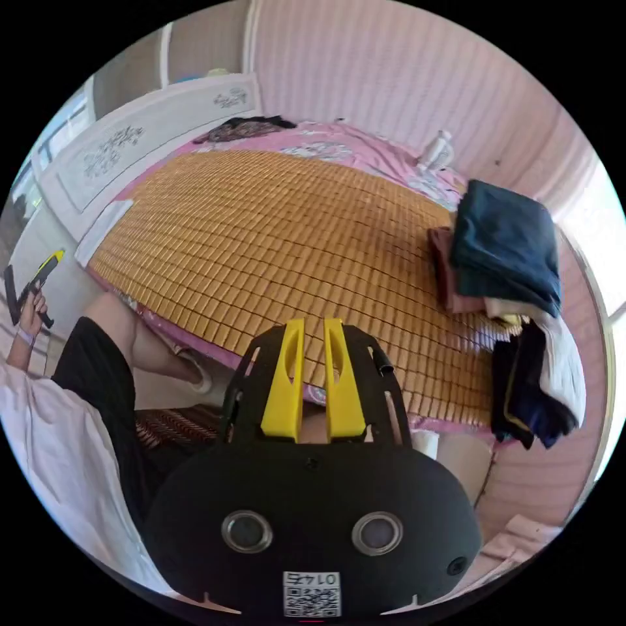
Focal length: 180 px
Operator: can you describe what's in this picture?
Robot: a fisheye view over a bed covered with a tan tiled mat, with folded clothes piled on the right, a black gripper with yellow fingers in front, and a person seated at the left holding a similar device.
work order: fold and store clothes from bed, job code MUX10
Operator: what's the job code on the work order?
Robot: the job code is MUX10.
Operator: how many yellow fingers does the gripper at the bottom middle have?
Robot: two
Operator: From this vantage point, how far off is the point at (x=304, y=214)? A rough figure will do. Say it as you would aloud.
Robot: Forty-six centimetres
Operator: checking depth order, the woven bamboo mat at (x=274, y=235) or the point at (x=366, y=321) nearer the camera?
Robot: The point at (x=366, y=321)
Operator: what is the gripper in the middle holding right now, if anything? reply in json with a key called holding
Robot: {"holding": null}
